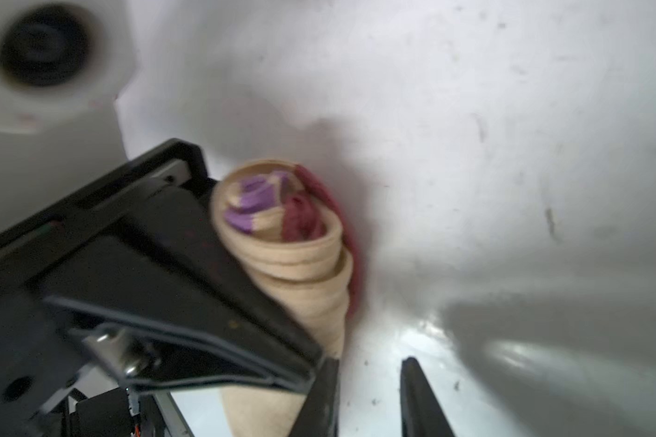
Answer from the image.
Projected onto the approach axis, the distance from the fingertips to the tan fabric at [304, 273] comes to 21 millimeters.
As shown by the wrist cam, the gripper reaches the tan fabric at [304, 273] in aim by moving up.
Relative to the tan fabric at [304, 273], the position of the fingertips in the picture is lower.
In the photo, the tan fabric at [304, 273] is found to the left of the gripper.
